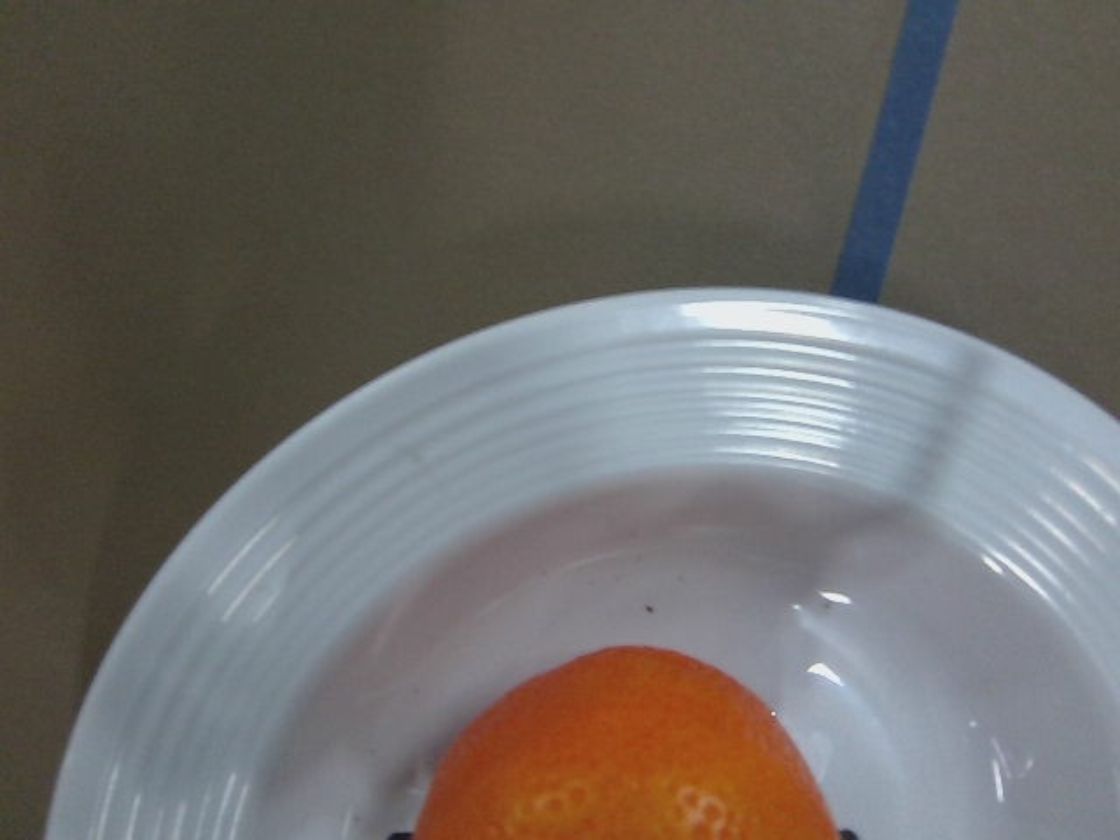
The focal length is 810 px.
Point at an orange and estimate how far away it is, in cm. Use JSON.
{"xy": [632, 742], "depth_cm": 11.6}
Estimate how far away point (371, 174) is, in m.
0.157
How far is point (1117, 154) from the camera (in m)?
0.163
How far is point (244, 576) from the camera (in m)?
0.126
